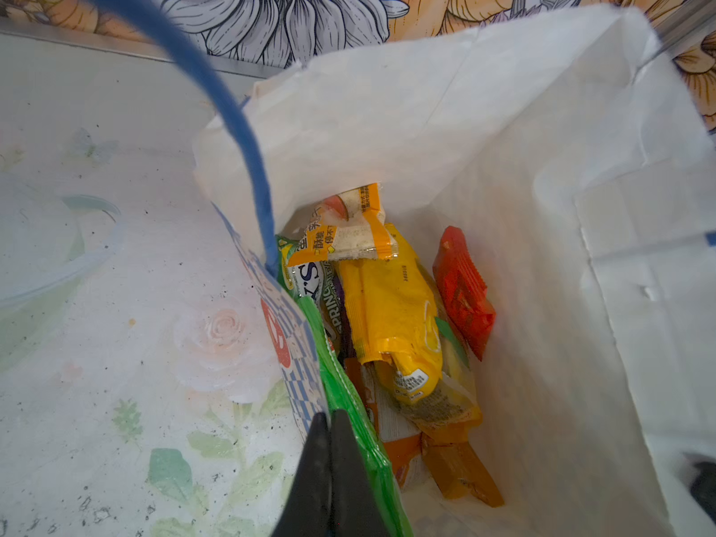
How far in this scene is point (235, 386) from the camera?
305mm

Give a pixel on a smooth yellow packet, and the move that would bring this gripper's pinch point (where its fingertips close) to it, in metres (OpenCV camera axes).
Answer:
(392,307), offset (0.033, -0.022, 0.126)

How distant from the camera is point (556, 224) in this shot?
0.184 metres

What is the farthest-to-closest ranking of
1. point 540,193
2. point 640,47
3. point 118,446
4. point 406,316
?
point 118,446
point 406,316
point 540,193
point 640,47

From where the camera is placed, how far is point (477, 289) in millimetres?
265

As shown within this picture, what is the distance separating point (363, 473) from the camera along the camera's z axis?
0.072m

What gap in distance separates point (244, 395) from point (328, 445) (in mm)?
265

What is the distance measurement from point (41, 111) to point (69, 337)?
0.775ft

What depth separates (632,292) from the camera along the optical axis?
154 millimetres

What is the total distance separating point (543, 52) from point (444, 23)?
0.355 m

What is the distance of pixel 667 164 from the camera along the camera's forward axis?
14.0cm

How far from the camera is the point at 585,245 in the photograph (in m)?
0.172

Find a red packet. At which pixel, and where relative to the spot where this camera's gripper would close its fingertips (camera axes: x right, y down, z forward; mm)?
(463, 287), offset (101, -32, 179)

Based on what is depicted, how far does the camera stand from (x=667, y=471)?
0.150 metres

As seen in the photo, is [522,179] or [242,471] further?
[242,471]

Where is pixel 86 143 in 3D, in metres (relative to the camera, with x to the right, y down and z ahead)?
(-0.301, -0.129, 0.303)

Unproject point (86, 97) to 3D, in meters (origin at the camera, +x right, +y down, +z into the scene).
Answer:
(-0.313, -0.184, 0.314)

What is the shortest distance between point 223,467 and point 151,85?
0.416 meters

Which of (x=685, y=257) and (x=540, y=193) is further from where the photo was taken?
(x=540, y=193)
